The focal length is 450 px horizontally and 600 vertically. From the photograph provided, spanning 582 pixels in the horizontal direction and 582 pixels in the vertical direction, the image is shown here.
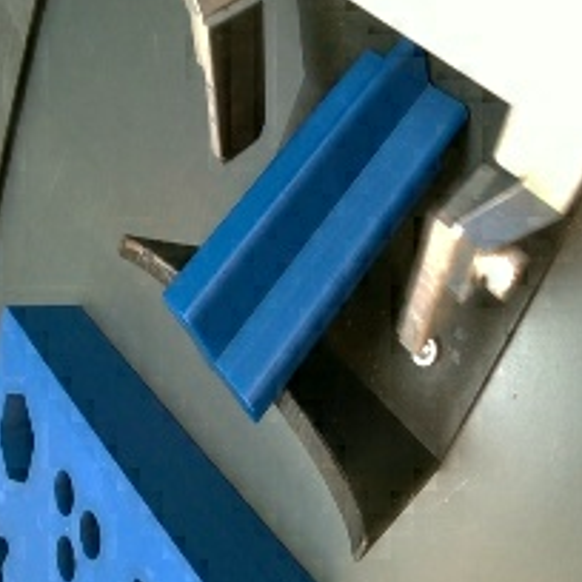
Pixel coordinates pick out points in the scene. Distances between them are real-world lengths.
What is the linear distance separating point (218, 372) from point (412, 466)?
76 mm

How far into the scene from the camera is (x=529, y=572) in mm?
158

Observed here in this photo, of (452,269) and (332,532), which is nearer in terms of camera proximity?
(452,269)

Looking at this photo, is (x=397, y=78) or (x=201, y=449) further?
(x=201, y=449)

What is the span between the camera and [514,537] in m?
0.161

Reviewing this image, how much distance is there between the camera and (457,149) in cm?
16.0

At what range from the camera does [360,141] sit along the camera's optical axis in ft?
0.459

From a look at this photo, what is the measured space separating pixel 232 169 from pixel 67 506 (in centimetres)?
16.5

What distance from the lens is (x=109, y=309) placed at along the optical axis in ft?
0.969

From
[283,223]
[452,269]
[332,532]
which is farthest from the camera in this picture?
[332,532]

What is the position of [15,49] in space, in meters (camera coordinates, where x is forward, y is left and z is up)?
(0.345, 0.212, 0.139)

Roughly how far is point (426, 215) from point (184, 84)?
0.158m

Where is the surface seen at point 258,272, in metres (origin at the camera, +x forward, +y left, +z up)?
(0.128, 0.009, 0.004)

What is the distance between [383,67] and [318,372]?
0.084 metres

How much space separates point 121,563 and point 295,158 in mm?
168

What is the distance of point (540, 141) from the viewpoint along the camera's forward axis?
88 millimetres

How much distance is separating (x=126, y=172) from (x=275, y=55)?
0.393 ft

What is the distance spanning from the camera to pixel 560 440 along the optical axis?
15.4 cm

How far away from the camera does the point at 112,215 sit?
0.295 meters

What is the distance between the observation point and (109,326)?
0.295m

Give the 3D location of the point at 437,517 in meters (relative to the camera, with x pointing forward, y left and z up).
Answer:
(0.176, -0.059, -0.068)

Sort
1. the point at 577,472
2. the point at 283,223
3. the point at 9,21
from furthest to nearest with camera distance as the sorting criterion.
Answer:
the point at 9,21, the point at 577,472, the point at 283,223

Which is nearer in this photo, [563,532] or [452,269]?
[452,269]
